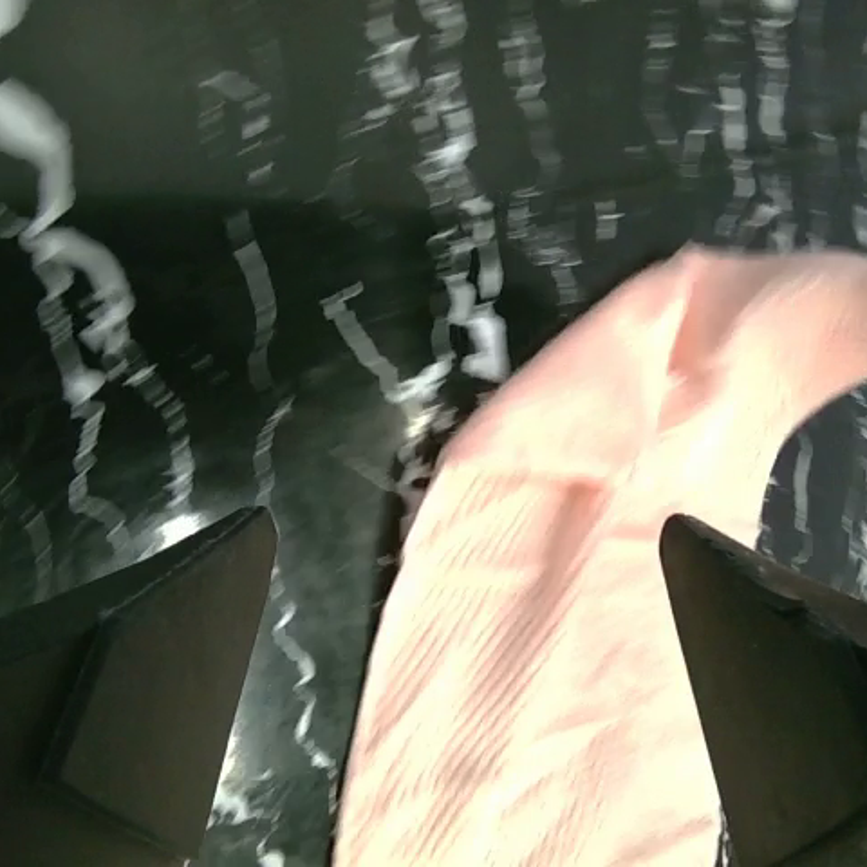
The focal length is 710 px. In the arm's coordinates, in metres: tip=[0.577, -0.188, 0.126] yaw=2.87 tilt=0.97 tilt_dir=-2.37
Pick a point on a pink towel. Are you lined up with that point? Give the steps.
Pink towel: at (531, 732)
Where the gripper would land if lowered vertically: (283, 476)
Error right in the picture ≈ 0.103 m
Error up in the picture ≈ -0.114 m
Picture right, in the arm's axes = (cos(yaw), sin(yaw)) = (cos(2.87), sin(2.87)) = (-0.963, 0.268)
Picture up, in the arm's axes = (-sin(yaw), cos(yaw)) = (-0.268, -0.963)
Move = error right * picture right + error up * picture up = 0.103 * (-0.963, 0.268) + (-0.114) * (-0.268, -0.963) = (-0.069, 0.137) m
Goal = tip + move = (0.577, -0.188) + (-0.069, 0.137) = (0.508, -0.051) m
Distance to move = sqrt((-0.069)^2 + 0.137^2) = 0.153 m
Lined up (within 0.02 m)? 0.153 >= 0.02, so no
